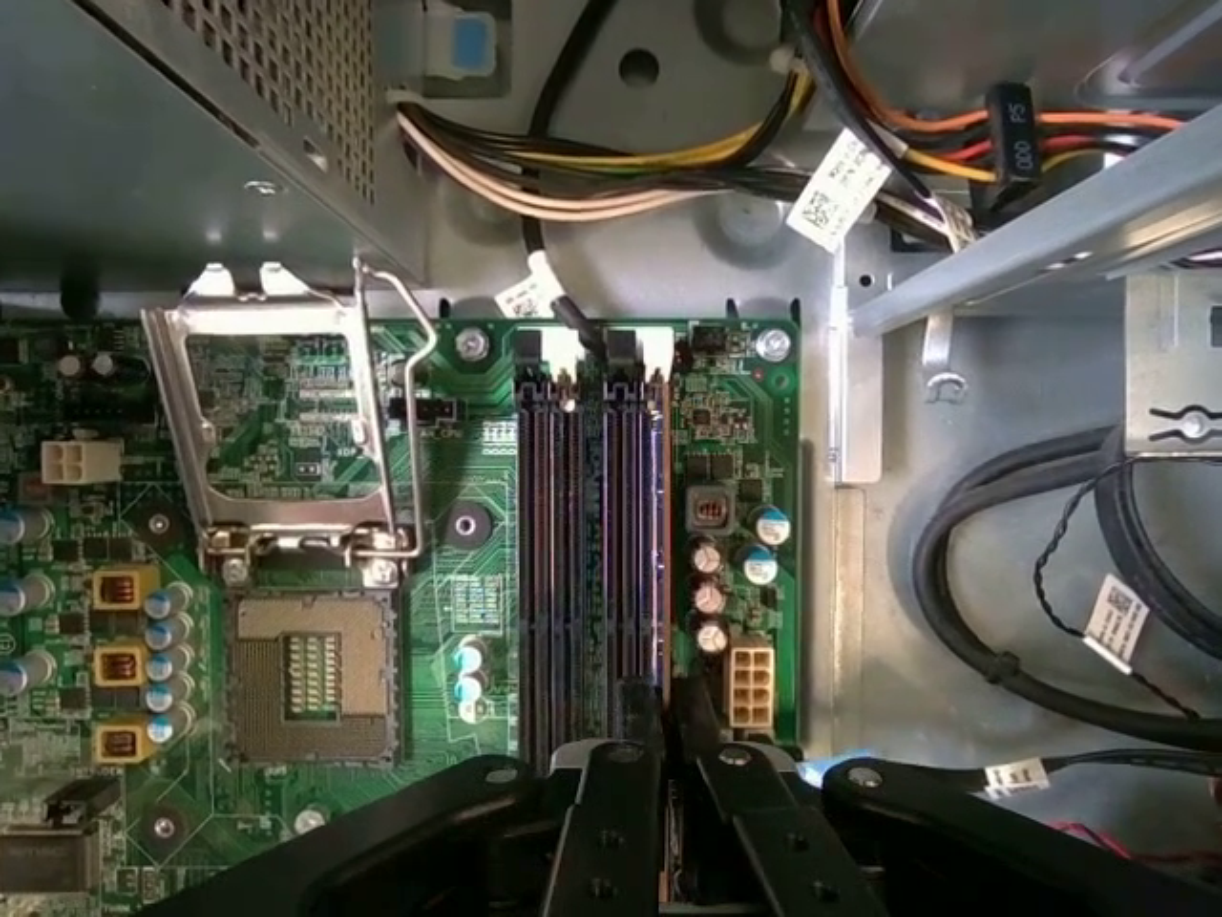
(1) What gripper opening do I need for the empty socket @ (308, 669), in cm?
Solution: About 4.0 cm.
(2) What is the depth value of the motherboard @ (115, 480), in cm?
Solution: Around 17.9 cm.
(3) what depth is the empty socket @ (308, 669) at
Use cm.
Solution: Estimated at 18.2 cm.
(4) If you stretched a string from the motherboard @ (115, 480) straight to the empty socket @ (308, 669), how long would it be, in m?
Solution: It comes to 0.065 m.
